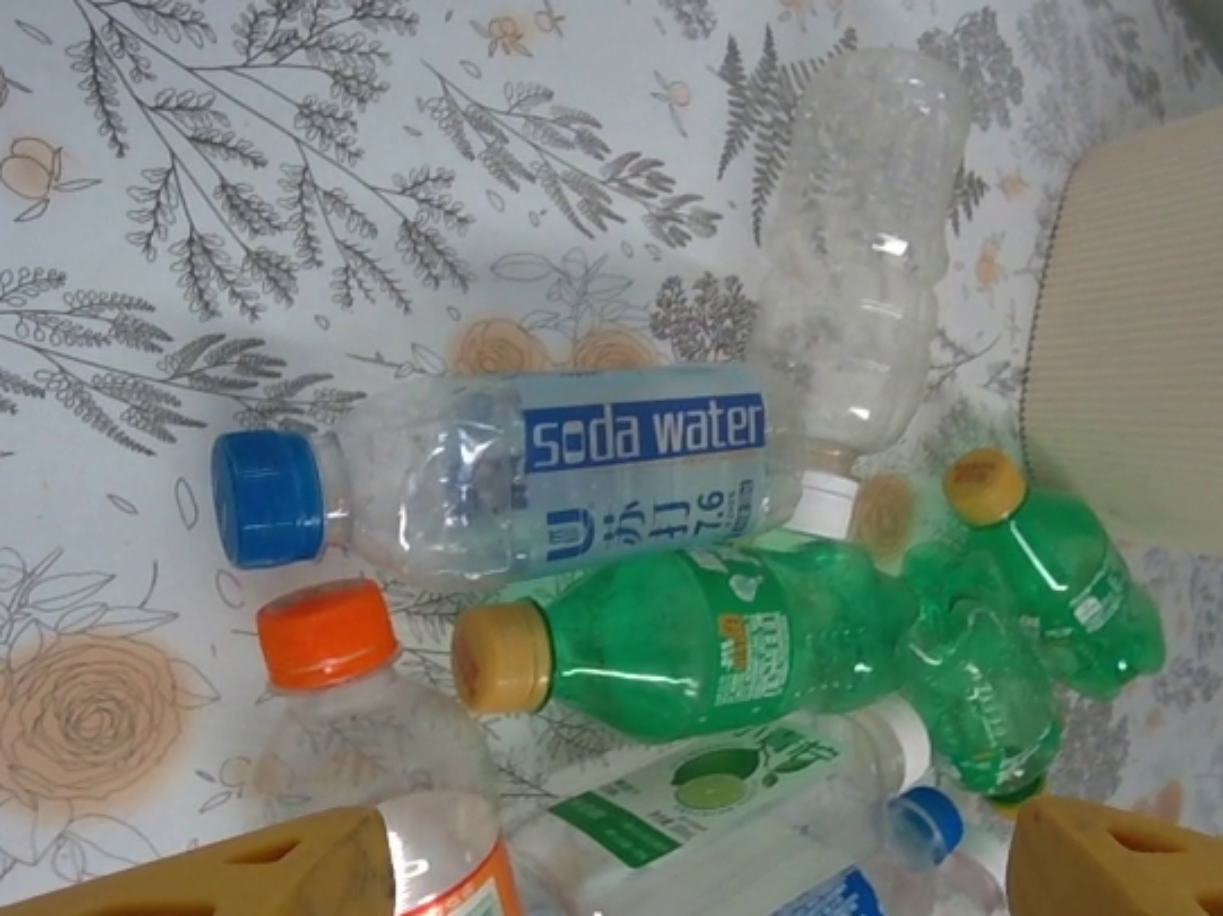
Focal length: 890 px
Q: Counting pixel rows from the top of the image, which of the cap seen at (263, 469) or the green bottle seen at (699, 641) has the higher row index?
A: the green bottle
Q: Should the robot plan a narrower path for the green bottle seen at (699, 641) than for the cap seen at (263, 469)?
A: no
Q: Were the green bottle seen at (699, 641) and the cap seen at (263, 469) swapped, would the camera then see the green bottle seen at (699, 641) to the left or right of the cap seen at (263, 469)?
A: left
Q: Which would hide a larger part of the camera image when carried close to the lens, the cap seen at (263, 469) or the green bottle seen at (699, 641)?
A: the green bottle
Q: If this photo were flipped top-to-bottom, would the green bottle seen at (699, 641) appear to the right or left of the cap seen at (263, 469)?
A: right
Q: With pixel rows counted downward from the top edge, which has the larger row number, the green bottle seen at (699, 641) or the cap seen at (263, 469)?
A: the green bottle
